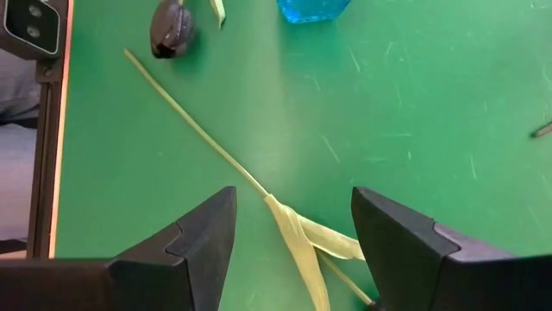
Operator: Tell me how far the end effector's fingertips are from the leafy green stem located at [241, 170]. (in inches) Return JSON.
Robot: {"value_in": 4.8}
